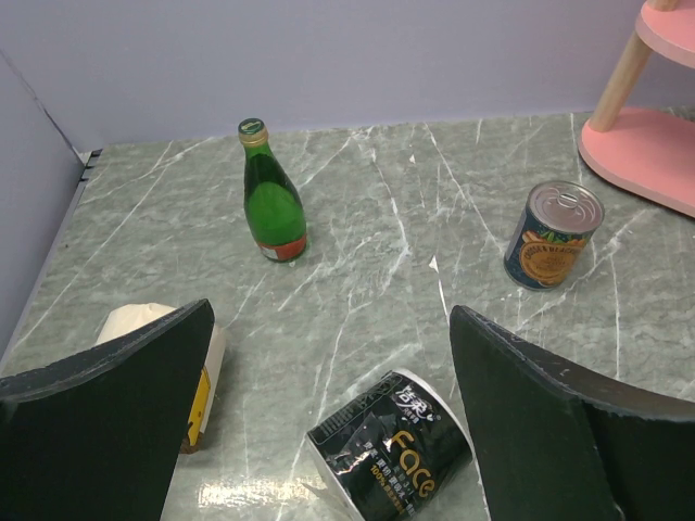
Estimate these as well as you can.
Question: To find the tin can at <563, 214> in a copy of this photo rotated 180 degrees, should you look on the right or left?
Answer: left

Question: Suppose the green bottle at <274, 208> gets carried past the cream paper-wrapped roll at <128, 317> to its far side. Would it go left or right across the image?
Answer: left

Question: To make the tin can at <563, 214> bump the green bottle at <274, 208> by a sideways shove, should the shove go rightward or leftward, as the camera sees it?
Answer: leftward

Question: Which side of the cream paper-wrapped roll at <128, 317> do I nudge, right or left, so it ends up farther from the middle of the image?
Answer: right

